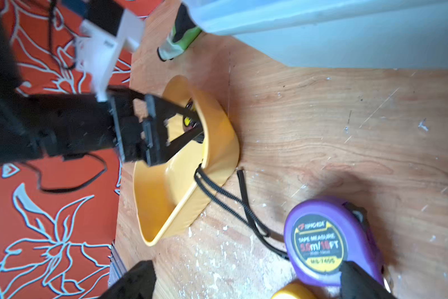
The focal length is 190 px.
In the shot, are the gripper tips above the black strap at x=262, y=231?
Nope.
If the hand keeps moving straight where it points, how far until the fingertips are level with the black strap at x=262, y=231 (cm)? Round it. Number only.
11
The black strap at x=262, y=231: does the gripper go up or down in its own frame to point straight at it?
down
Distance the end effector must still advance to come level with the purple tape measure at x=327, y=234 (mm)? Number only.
47
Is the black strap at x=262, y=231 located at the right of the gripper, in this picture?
Yep.
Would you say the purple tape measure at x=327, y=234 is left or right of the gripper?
right
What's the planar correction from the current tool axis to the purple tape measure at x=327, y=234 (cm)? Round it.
right by 6, then down by 2
